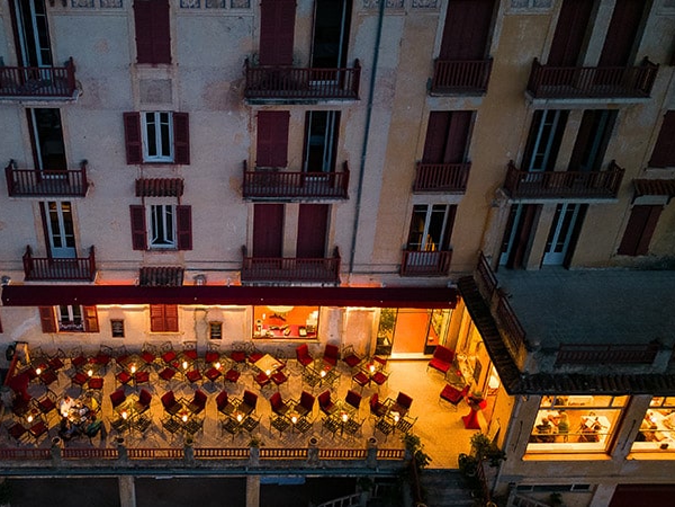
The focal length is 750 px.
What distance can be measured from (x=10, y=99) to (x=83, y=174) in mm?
3878

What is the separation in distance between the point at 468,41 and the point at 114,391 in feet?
70.2

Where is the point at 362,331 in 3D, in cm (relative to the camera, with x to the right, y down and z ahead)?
(121, 374, 3579)

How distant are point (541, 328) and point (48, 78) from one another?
21441 mm

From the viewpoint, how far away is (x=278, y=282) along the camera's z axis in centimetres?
3224

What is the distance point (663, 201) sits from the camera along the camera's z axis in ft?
106

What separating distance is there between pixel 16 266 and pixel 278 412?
507 inches

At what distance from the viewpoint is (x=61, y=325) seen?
114 ft

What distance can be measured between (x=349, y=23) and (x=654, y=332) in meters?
17.3

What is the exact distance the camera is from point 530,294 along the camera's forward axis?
105ft

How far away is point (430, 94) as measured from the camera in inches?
1135

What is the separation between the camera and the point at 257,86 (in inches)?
1105

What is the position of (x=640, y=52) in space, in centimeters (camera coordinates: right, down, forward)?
(1162, -769, 2873)

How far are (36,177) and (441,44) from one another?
16.7m

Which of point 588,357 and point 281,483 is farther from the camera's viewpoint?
point 281,483

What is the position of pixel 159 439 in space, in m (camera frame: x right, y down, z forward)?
(-7.59, 7.92, 31.80)

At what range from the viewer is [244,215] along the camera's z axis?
3168 centimetres

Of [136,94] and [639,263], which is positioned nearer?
[136,94]

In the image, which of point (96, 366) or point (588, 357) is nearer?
point (588, 357)

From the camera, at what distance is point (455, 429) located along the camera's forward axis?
3350cm

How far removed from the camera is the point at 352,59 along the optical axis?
28.2 metres
